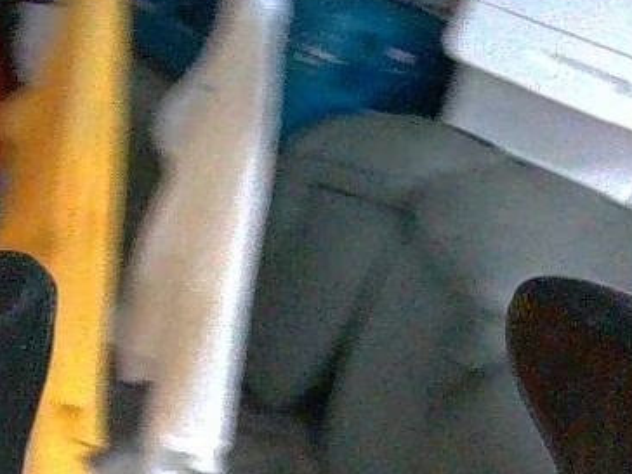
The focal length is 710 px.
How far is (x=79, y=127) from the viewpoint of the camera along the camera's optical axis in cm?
61.8

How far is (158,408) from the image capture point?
843 millimetres

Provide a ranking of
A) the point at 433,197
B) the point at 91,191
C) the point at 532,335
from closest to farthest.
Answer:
the point at 532,335 < the point at 91,191 < the point at 433,197

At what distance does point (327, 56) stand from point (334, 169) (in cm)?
17.4

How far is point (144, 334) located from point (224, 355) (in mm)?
115

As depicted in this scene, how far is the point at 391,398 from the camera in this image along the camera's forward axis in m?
1.04

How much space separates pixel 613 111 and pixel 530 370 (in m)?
1.03

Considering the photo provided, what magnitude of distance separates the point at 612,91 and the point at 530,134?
0.13 metres

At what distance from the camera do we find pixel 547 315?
99 mm

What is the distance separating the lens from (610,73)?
1.04 metres

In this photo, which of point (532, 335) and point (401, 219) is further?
point (401, 219)

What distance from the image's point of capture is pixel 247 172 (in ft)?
2.64

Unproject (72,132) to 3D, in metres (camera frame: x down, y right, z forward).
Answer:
(-0.092, -0.215, 0.608)

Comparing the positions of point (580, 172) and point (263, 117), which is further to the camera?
point (580, 172)

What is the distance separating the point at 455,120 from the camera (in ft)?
3.85

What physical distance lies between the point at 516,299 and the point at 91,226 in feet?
1.94

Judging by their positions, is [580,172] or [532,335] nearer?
[532,335]

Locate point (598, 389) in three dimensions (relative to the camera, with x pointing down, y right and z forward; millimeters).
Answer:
(18, 32, 84)

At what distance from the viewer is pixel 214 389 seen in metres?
0.84

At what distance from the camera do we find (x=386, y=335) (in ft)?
3.41

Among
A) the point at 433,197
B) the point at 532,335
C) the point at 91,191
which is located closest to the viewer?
the point at 532,335

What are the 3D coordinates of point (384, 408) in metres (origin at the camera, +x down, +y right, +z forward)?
(0.253, 0.099, 1.054)

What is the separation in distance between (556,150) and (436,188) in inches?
10.10
